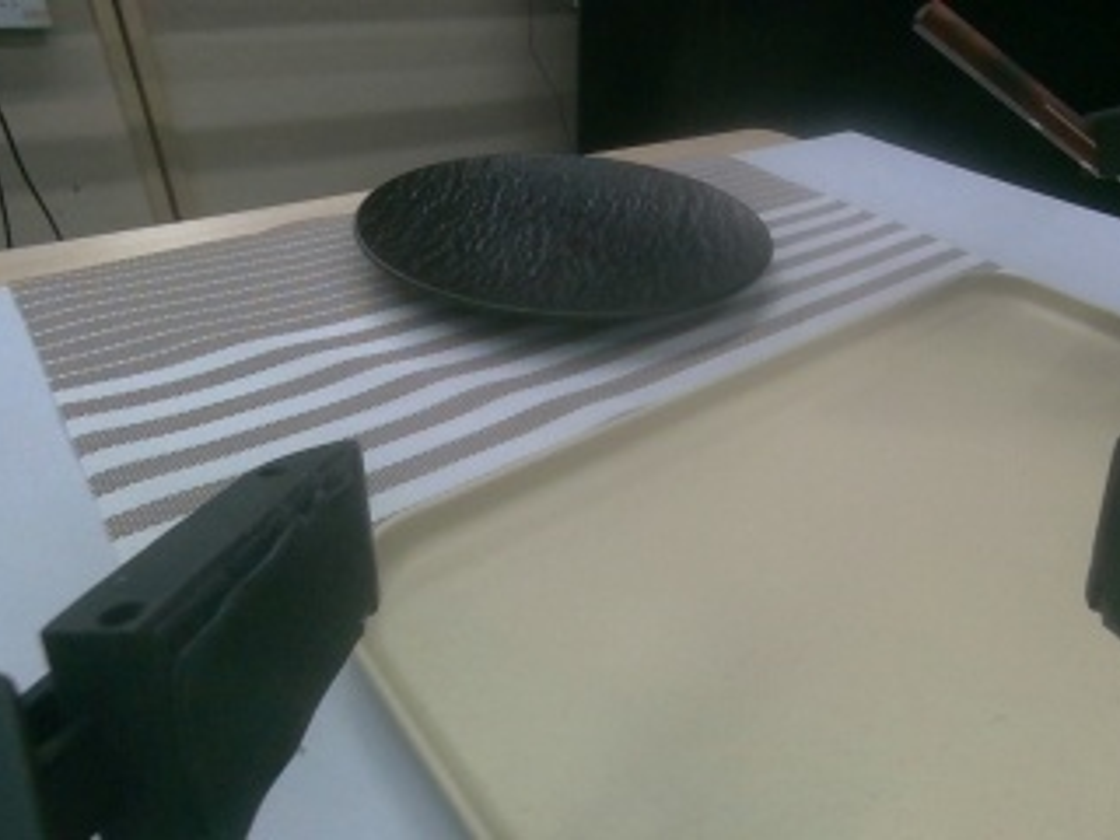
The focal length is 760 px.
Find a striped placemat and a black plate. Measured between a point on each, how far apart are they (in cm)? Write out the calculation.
Striped placemat: at (236, 351), depth ≈ 30.4 cm
Black plate: at (533, 236), depth ≈ 40.6 cm
Difference in the image plane ≈ 12.5 cm
Depth difference = 40.6 − 30.4 = 10.2 cm
Total distance = √(difference in the image plane² + depth difference²) = √(12.5² + 10.2²) = 16.1 cm
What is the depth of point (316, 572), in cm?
7.6
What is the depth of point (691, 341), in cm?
34.4
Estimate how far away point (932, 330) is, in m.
0.368
